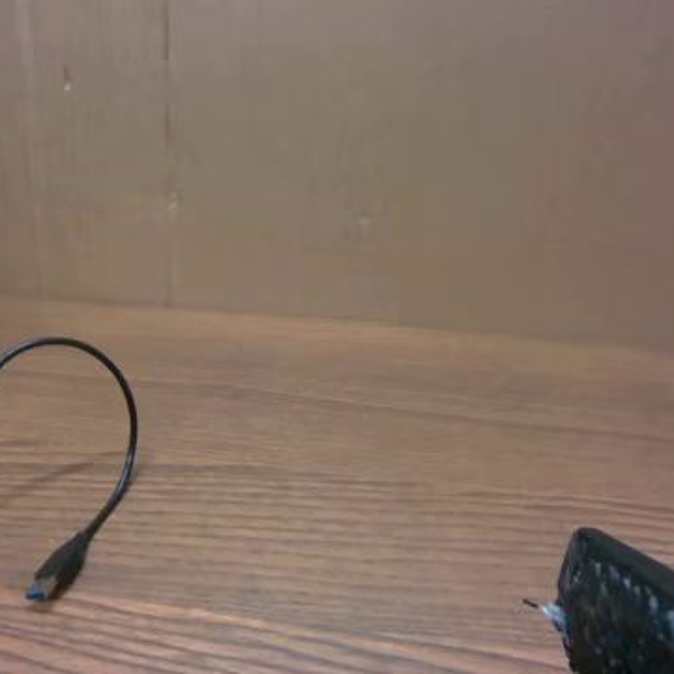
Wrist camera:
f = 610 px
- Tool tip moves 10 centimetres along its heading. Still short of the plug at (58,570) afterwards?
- yes
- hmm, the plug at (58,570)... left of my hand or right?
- That's left.
